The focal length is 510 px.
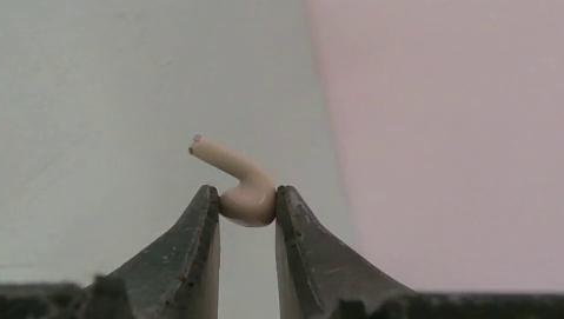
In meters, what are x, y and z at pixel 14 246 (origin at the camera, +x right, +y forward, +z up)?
(-0.199, 0.367, -0.065)

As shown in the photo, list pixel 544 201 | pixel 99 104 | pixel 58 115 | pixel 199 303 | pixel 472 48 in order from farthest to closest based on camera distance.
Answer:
pixel 544 201 → pixel 472 48 → pixel 99 104 → pixel 58 115 → pixel 199 303

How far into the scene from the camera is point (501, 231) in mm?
638

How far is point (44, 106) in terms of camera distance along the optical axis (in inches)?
14.72

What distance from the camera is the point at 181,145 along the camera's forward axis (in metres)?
0.493

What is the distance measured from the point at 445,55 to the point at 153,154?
0.339 metres

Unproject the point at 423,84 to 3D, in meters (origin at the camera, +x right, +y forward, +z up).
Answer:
(0.165, 0.605, 0.090)

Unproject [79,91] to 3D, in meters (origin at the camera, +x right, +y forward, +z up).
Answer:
(-0.164, 0.397, 0.055)

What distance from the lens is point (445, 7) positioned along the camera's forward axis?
0.547 m

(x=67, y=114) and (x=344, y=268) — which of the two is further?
(x=67, y=114)

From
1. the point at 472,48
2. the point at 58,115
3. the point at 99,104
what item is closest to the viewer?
the point at 58,115

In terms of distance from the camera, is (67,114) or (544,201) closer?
(67,114)

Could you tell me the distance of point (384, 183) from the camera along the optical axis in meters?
0.710

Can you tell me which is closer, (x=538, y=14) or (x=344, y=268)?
(x=344, y=268)

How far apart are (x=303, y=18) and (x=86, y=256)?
0.392 metres

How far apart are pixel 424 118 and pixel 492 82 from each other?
0.307 ft

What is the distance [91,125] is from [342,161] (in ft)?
1.341

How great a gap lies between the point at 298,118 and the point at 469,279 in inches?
11.81

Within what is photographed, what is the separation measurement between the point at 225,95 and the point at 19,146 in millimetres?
226

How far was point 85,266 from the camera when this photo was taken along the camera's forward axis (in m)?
0.416

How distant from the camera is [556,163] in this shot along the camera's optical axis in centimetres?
55.9

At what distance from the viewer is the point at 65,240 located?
400mm

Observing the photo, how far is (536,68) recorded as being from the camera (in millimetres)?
524
